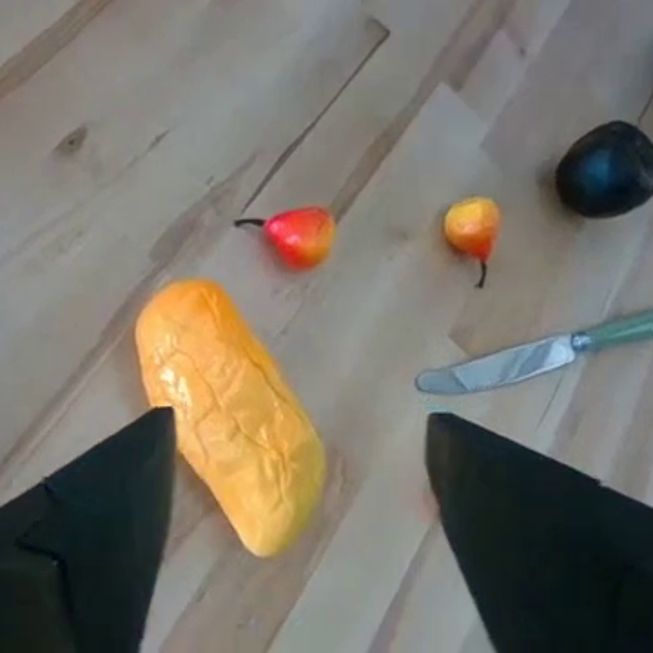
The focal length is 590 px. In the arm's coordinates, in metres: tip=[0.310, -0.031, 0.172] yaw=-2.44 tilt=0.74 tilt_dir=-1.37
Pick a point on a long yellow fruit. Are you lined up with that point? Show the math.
Long yellow fruit: at (251, 447)
Going straight down, the gripper lands at: (124, 473)
Offset right in the picture ≈ 0.039 m
Offset up in the picture ≈ 0.009 m
Picture right, in the arm's axes = (cos(yaw), sin(yaw)) = (cos(-2.44), sin(-2.44)) = (-0.764, -0.645)
Picture up, in the arm's axes = (-sin(yaw), cos(yaw)) = (0.645, -0.764)
Move = offset right × picture right + offset up × picture up = 0.039 × (-0.764, -0.645) + 0.009 × (0.645, -0.764) = (-0.024, -0.032) m
Target = tip + move = (0.310, -0.031) + (-0.024, -0.032) = (0.286, -0.063) m
Distance to move = √((-0.024)² + (-0.032)²) = 0.040 m
Lined up (within 0.02 m)? 0.040 ≥ 0.02, so no
